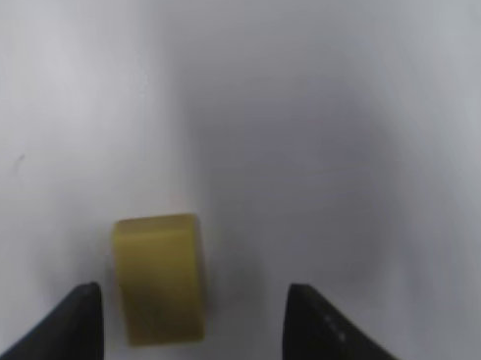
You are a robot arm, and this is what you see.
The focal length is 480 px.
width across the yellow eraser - 0.8 in
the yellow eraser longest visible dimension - 1.4 in
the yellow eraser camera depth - 4.9 in
